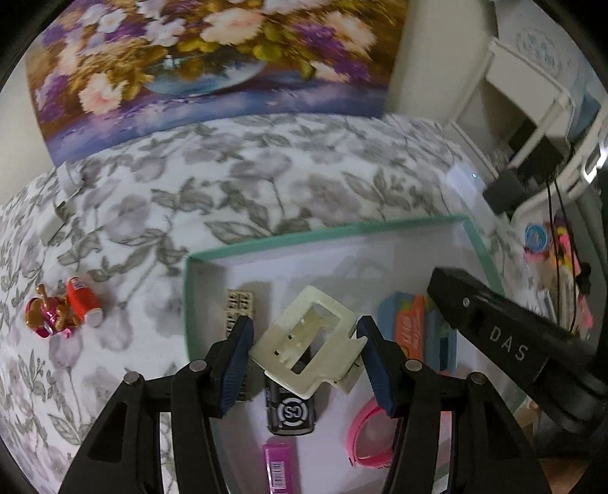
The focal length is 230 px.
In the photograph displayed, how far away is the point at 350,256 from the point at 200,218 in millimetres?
142

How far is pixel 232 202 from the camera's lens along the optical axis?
8.40 inches

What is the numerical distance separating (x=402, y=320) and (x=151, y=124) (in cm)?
39.3

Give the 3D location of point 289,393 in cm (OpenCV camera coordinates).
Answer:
(-0.8, 8.0, 12.5)

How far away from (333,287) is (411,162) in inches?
9.06

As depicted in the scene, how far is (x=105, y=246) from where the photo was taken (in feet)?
0.575

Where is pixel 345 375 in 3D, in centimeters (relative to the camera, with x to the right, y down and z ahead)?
(1.8, 4.9, 9.1)

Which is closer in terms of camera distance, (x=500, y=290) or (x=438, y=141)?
(x=500, y=290)

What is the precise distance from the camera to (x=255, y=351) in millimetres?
100

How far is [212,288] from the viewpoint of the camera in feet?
0.571

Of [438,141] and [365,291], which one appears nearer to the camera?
[365,291]

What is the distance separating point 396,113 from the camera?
41.1cm

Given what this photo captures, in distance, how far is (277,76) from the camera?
9.66 inches

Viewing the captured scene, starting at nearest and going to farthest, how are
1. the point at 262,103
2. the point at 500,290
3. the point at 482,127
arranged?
the point at 500,290 < the point at 262,103 < the point at 482,127

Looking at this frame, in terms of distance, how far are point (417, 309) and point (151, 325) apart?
0.216 meters

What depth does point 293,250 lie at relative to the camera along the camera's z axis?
189 millimetres

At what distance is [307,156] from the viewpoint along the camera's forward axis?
0.841 ft
